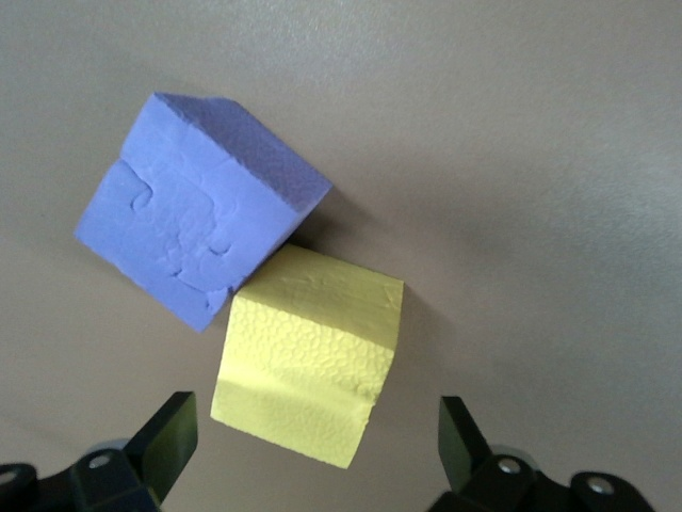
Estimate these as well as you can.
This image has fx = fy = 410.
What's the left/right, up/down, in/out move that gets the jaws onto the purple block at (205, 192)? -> 3.5cm left, 8.7cm up and 2.3cm back.
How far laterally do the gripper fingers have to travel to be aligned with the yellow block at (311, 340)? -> It's 0.1cm left.
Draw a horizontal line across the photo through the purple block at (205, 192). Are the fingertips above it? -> No.
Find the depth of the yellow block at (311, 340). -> Somewhere near 14.3cm.
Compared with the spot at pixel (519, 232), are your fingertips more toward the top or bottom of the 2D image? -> The fingertips are nearer the bottom of the 2D image than the spot at pixel (519, 232).
